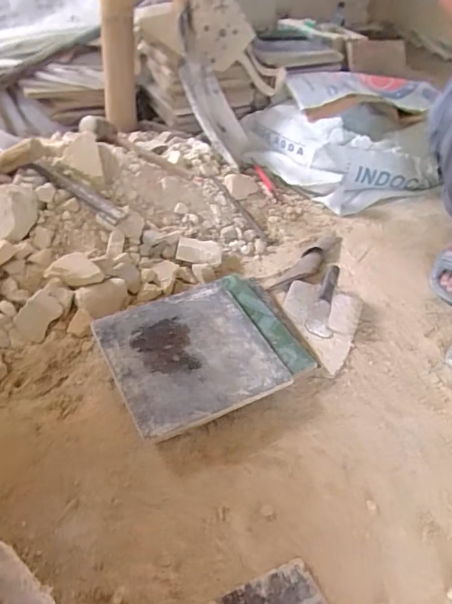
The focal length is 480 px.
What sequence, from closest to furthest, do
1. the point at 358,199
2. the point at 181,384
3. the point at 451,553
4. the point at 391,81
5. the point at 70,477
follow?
1. the point at 451,553
2. the point at 70,477
3. the point at 181,384
4. the point at 358,199
5. the point at 391,81

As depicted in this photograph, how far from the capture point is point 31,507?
640 millimetres

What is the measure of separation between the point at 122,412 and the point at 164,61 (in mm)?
1151

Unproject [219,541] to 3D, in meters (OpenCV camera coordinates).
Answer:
(-0.009, 0.304, 0.619)

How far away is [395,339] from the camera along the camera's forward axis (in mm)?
897

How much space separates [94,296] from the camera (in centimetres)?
90.1

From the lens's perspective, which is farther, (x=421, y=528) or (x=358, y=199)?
(x=358, y=199)

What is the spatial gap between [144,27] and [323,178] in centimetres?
69.7

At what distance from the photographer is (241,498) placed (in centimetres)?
66.1

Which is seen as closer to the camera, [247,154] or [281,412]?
[281,412]

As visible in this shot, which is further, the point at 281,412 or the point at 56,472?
the point at 281,412

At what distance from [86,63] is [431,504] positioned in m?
1.451

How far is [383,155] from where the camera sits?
4.169ft

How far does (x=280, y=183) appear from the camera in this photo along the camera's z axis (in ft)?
4.304

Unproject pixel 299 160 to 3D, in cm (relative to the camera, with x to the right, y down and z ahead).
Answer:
(19.2, -36.8, 126.1)

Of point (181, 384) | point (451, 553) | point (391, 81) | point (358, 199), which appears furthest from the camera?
point (391, 81)

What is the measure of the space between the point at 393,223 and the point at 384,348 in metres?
0.434

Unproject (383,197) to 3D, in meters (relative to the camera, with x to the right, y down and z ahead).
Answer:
(0.419, -0.280, 1.295)

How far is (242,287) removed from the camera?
930mm

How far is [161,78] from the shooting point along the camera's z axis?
1.458 m

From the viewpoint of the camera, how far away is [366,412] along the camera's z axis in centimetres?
77.9

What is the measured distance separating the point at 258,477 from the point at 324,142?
89.4 centimetres

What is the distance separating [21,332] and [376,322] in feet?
2.148
